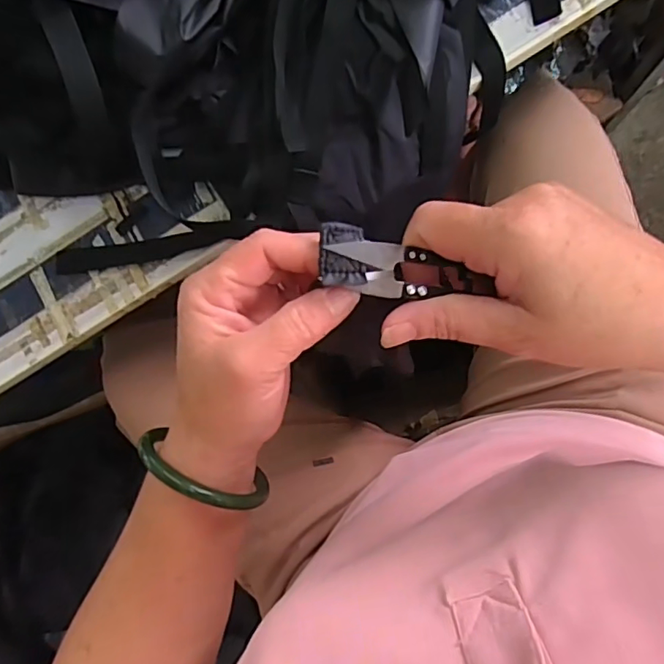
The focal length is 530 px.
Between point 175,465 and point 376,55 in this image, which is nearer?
point 175,465

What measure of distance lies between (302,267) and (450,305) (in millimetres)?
66

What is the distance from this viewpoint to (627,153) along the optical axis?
3.876ft

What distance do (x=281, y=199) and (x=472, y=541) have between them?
0.293 metres

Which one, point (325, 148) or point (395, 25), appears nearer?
point (395, 25)

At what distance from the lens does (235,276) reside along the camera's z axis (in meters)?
0.236

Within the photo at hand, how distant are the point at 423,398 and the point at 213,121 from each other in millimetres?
557

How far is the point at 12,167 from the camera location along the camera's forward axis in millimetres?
467

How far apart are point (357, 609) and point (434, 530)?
0.192 feet

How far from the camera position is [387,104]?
0.412 m

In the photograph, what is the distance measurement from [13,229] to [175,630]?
0.384 metres

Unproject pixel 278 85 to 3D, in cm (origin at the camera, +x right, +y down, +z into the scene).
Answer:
(-4.0, -18.2, 39.5)

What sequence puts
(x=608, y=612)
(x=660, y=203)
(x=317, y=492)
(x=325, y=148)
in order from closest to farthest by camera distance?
1. (x=608, y=612)
2. (x=325, y=148)
3. (x=317, y=492)
4. (x=660, y=203)

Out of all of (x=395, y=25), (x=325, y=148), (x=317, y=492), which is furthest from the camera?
(x=317, y=492)

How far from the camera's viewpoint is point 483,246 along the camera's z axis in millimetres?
209

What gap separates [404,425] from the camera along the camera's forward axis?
0.859 meters

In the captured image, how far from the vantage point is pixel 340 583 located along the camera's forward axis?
252 mm

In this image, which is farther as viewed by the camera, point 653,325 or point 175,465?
point 175,465

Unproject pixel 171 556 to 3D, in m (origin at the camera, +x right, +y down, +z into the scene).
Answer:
(-0.079, 0.110, 0.262)

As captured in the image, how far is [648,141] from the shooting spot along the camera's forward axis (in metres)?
1.176

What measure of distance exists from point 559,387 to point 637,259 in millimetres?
289

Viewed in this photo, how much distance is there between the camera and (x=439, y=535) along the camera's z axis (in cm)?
26.3

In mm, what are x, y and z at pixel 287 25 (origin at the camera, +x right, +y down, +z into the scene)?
(-33, -223, 389)
